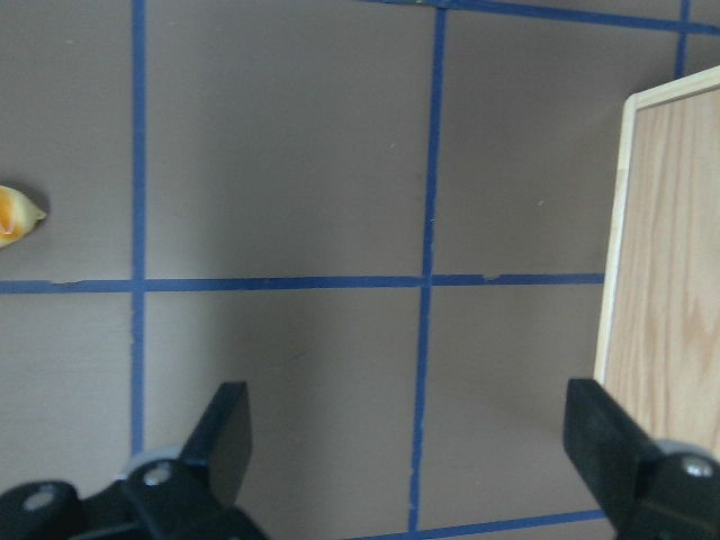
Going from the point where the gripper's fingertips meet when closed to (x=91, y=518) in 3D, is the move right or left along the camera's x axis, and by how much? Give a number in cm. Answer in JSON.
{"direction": "left", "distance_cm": 6.2}

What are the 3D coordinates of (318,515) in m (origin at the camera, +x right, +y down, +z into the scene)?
(-0.045, 0.219, 0.464)

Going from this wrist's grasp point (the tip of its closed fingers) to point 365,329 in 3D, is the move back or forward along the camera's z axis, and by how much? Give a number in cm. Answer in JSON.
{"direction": "forward", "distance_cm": 29.7}

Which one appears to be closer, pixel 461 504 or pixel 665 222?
pixel 665 222

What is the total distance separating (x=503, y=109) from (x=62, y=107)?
355mm

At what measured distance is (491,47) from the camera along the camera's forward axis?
0.453m

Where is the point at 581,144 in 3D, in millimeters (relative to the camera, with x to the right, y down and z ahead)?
(192, -112, 478)

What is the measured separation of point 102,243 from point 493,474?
0.396 meters

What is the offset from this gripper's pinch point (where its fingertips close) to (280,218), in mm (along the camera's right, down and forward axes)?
(-84, -79, 274)

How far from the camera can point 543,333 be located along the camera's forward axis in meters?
0.489

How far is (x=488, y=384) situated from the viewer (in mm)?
484

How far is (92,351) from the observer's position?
41.5cm

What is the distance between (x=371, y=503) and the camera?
47.3cm

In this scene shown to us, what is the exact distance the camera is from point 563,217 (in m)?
0.482

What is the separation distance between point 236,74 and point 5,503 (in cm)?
38.0

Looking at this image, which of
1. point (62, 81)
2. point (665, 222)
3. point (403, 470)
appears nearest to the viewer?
point (62, 81)

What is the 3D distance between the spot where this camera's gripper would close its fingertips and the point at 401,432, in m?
0.331

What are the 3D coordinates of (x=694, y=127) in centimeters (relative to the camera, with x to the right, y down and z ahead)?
(25.1, -10.9, 40.5)

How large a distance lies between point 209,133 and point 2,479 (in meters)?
0.318

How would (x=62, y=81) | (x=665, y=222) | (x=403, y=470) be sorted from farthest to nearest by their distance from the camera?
1. (x=403, y=470)
2. (x=665, y=222)
3. (x=62, y=81)

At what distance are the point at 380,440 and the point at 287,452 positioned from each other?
82mm

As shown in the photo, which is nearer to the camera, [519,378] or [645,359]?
[645,359]

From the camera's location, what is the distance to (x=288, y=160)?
0.430 meters

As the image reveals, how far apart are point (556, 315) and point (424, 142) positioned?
202 mm

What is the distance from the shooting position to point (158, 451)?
430mm

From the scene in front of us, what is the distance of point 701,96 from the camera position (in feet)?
1.306

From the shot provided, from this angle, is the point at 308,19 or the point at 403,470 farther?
the point at 403,470
